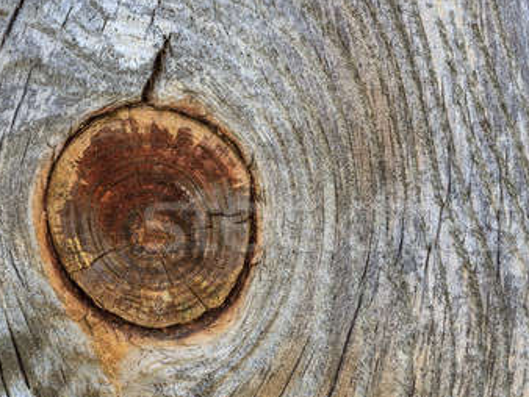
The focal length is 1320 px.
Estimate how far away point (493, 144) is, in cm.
18.5
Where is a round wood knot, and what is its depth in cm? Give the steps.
Position in the image: (152, 216)
Opposite edges: (107, 114), (199, 318)
Apparent size = √((199 − 107)² + (318 − 114)²) = 224 px
Actual size ≈ 3.1 cm
Distance from the camera = focal length × actual size / apparent size = 1320 × 3.1 / 224 = 18.3 cm
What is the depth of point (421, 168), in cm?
18.3
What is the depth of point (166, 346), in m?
0.185
